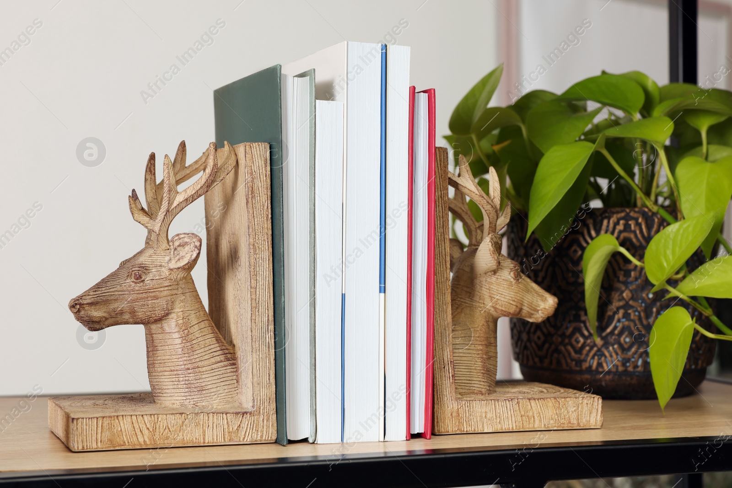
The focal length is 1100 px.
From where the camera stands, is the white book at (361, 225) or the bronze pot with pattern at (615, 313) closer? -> The white book.
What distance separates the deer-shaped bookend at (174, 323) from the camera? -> ~65.3 centimetres.
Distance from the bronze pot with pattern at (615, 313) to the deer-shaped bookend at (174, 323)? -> ~33.4 centimetres.
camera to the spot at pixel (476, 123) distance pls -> ~83.3 centimetres.
